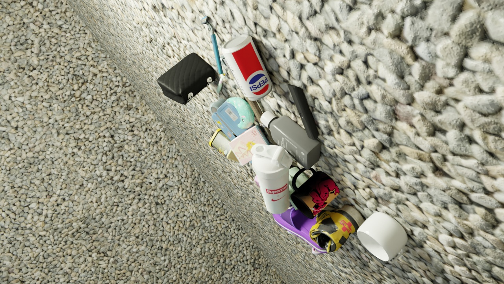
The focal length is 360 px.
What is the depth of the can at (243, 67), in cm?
79.4
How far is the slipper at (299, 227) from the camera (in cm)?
117.5
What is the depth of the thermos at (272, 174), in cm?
94.1
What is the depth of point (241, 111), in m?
1.044
